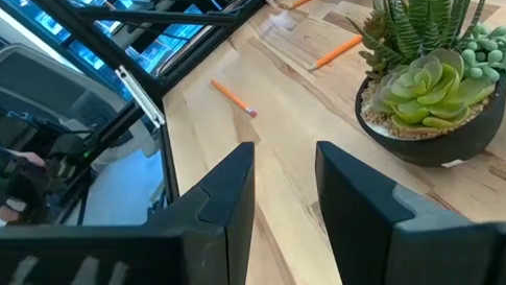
> To centre the plant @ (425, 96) in the photo, should the plant be slid right or left, as seen from the camera?
left
> From the point of view of a person staring straight into this camera, is the plant toward their right or left?
left
